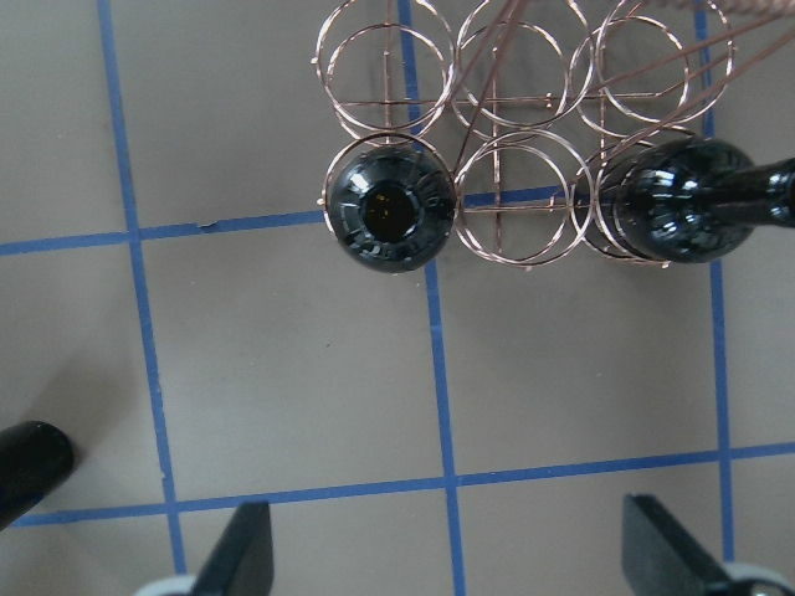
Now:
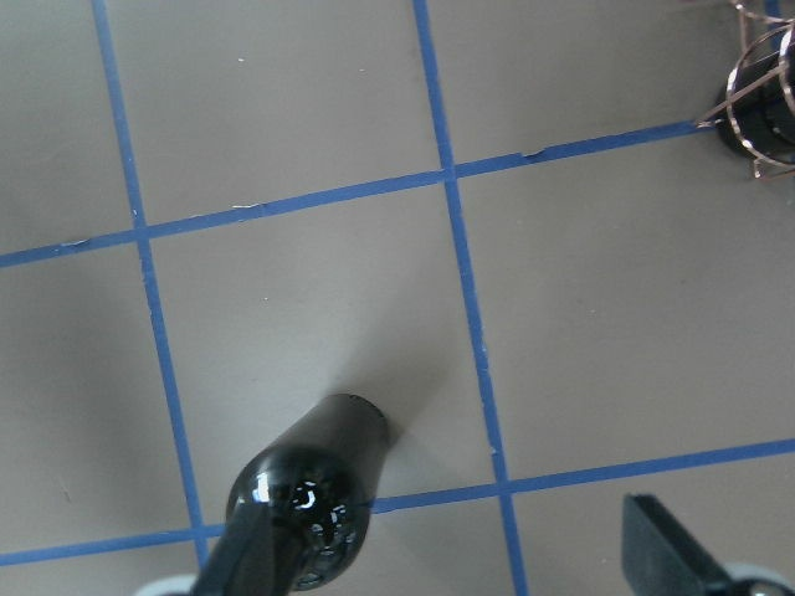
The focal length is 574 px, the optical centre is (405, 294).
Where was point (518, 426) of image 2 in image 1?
[186, 456]
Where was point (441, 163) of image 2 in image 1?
[127, 225]
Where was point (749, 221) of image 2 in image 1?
[385, 298]
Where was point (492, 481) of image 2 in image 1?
[162, 501]
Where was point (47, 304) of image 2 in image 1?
out of view
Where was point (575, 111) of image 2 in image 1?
[244, 191]
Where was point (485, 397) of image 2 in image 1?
[158, 431]
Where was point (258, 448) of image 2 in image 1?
out of view
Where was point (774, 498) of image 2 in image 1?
[394, 527]
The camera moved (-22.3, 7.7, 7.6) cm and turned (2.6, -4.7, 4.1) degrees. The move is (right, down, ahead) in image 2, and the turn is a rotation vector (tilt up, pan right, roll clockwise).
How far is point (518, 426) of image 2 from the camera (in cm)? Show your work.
Match in image 1: (186, 456)
Lens distortion: small
Without the rotation = (186, 456) rotated by (-2.6, 4.7, -4.1) degrees = (248, 493)
Disparity in x = 248 − 518 = -270 px
Pixels from centre = 248 − 405 = -157 px
Depth = (focal length × move right − pixels from centre × move ahead) ÷ disparity = (574 × (-22.3) − (-157) × 7.6) ÷ (-270) = (-12800.2 − (-1193.2)) ÷ (-270) = -11607 ÷ (-270) = 43.0 cm
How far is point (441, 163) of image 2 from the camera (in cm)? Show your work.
Match in image 1: (127, 225)
Lens distortion: small
Without the rotation = (127, 225) rotated by (-2.6, 4.7, -4.1) degrees = (181, 271)
Disparity in x = 181 − 441 = -260 px
Pixels from centre = 181 − 405 = -224 px
Depth = (focal length × move right − pixels from centre × move ahead) ÷ disparity = (574 × (-22.3) − (-224) × 7.6) ÷ (-260) = (-12800.2 − (-1702.4)) ÷ (-260) = -11097.8 ÷ (-260) = 42.7 cm
